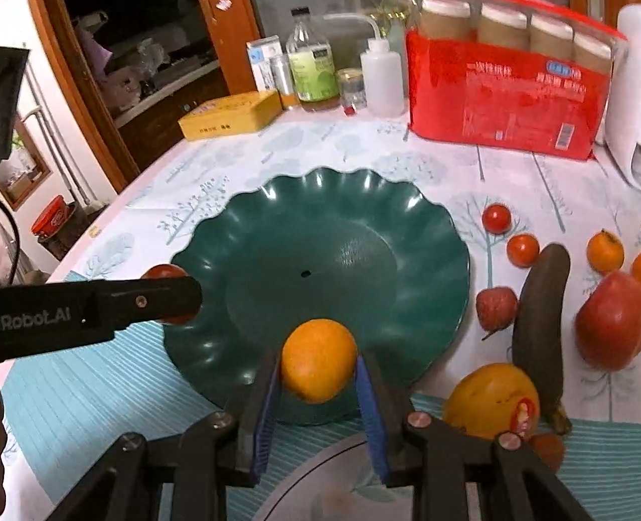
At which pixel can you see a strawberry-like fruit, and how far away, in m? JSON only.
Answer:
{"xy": [496, 307], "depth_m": 0.170}

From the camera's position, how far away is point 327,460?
0.151 m

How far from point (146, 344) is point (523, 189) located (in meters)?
0.407

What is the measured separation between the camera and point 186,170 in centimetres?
44.0

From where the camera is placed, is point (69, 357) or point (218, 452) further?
point (69, 357)

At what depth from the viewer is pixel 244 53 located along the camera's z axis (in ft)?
1.793

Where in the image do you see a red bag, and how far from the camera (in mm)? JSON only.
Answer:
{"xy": [508, 97], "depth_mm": 274}

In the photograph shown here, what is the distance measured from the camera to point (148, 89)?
111.8 cm

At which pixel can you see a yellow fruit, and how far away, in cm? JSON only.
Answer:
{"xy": [493, 400], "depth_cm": 11.2}

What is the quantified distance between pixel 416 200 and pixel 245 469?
0.793 ft

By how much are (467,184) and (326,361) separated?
271 millimetres

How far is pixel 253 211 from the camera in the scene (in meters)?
0.295

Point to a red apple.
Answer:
[614,320]

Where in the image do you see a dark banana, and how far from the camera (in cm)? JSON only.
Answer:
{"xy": [540, 312], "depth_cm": 15.6}

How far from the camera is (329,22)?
396mm

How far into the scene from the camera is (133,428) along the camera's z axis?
0.575 feet

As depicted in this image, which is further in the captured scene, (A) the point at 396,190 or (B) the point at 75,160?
(B) the point at 75,160

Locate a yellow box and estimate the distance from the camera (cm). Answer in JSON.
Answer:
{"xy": [229, 119], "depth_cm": 47.6}

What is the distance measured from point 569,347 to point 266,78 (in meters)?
0.629

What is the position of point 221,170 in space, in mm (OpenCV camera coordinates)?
(-139, -130, 409)

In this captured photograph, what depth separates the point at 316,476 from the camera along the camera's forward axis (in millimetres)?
144

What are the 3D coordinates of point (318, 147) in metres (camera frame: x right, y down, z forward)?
(-0.003, -0.154, 0.399)
